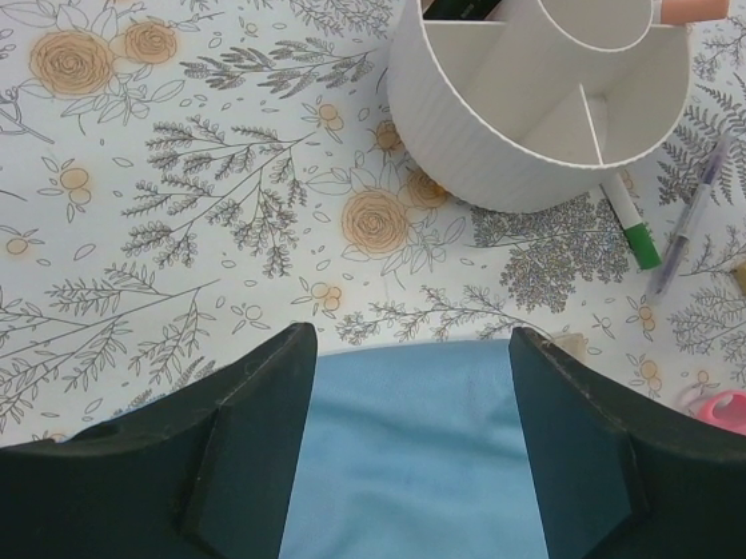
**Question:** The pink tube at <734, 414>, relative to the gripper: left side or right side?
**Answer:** I'm going with right.

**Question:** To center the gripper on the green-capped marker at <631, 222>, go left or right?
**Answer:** It's right for the green-capped marker at <631, 222>.

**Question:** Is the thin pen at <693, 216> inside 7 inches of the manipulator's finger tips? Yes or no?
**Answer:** no

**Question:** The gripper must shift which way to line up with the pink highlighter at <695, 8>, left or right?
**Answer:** For the pink highlighter at <695, 8>, it's right.

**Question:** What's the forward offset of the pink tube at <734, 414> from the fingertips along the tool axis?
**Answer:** 2.1 inches or so.

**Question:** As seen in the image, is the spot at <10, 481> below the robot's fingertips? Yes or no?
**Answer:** Yes.

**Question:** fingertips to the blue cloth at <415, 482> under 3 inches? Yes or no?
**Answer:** no

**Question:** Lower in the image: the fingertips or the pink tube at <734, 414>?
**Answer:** The pink tube at <734, 414> is lower in the image.

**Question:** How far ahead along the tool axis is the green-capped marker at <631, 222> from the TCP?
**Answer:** About 6.5 inches along the axis.

